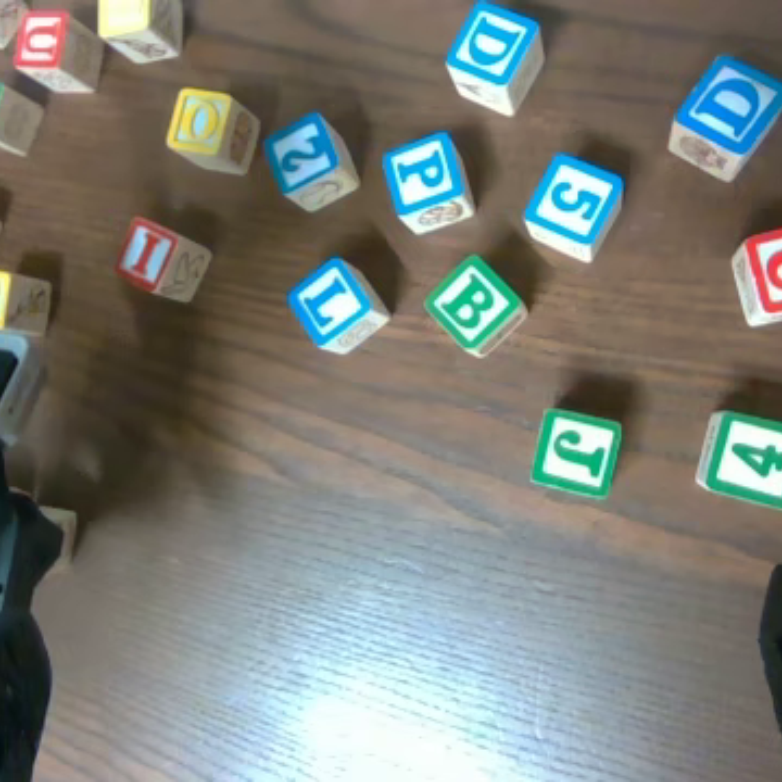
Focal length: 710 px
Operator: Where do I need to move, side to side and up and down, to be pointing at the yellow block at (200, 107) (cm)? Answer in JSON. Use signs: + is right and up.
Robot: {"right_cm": -8.7, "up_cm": 5.4}
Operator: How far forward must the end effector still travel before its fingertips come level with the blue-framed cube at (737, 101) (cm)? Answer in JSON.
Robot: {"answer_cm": 21.3}
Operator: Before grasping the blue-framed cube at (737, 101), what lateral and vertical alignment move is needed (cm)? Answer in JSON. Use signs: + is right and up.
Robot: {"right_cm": 13.3, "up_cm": 6.0}
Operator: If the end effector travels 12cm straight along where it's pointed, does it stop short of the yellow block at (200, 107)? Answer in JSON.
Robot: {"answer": true}
